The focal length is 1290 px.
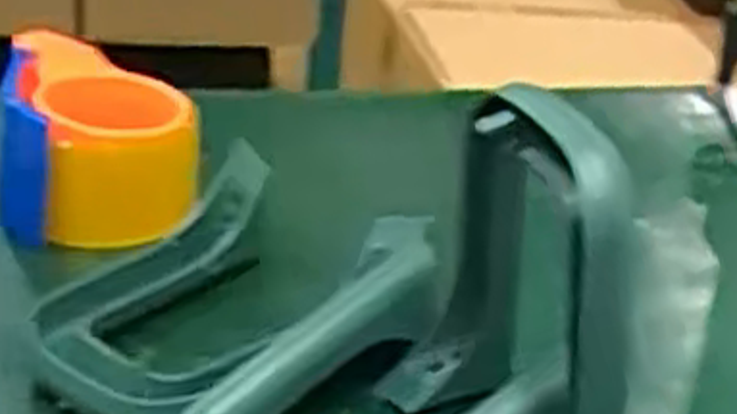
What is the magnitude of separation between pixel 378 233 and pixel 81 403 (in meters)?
0.156

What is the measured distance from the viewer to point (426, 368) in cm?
57.5

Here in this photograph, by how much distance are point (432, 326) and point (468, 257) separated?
3.7cm

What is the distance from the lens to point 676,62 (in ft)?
3.906

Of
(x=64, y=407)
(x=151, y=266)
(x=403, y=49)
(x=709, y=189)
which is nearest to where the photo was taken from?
(x=64, y=407)

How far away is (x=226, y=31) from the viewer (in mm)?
2628

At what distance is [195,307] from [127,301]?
4.2 centimetres

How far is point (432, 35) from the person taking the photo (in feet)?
3.780

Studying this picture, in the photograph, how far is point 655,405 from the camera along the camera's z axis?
1.826 ft

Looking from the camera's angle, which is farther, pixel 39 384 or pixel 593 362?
pixel 39 384

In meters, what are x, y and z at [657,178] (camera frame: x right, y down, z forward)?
(0.185, -0.018, 0.818)

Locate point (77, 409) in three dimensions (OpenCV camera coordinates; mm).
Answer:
(-121, 84, 563)

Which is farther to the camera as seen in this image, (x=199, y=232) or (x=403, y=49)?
(x=403, y=49)

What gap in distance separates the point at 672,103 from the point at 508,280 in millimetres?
423

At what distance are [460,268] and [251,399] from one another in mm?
109

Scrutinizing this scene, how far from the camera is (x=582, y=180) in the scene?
46.3 centimetres

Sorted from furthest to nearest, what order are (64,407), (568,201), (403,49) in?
1. (403,49)
2. (64,407)
3. (568,201)

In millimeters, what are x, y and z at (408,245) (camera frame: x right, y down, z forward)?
(18, 17, 588)

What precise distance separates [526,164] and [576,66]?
70.5cm

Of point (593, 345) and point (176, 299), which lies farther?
point (176, 299)

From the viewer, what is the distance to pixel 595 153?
1.489 feet

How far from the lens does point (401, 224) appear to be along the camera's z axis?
629 millimetres

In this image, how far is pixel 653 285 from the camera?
0.664m
